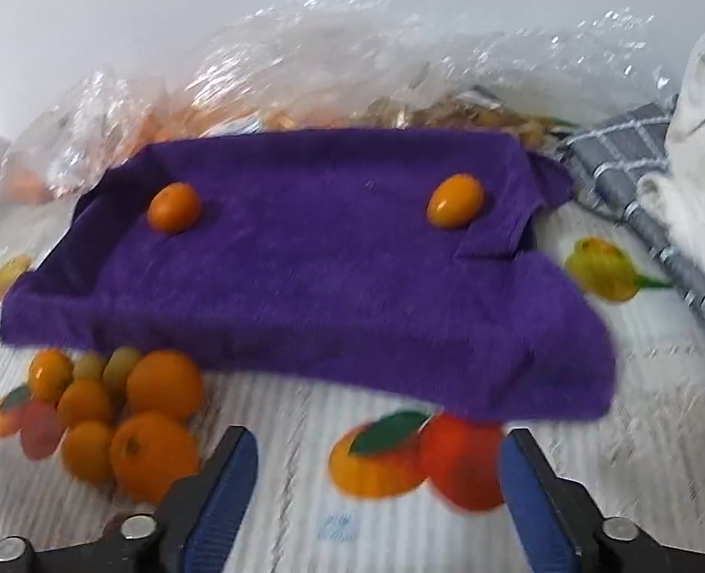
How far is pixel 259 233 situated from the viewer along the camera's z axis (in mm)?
327

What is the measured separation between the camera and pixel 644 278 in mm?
260

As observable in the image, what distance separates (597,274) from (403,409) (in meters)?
0.155

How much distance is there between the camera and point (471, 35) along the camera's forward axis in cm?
33.0

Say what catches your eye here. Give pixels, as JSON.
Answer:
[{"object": "clear plastic wrap", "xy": [406, 59]}]

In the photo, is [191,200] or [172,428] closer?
[172,428]

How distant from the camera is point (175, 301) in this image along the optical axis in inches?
11.31

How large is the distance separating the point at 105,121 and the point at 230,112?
0.446 feet

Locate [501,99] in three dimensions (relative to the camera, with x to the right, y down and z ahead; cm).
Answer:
(12.9, -16.7, 37.4)

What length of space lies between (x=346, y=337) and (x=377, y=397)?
0.035 meters

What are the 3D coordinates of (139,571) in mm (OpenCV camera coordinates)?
(-36, 46, 61)

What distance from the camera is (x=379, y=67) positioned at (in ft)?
1.227

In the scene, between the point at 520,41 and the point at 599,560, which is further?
the point at 520,41

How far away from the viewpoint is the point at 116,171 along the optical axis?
34.3cm

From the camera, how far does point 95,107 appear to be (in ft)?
1.326

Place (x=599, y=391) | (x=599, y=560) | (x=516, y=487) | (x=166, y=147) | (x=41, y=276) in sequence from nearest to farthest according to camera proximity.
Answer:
(x=599, y=560) < (x=516, y=487) < (x=599, y=391) < (x=41, y=276) < (x=166, y=147)

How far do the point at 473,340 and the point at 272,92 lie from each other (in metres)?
0.313

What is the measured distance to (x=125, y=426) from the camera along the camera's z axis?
188 mm
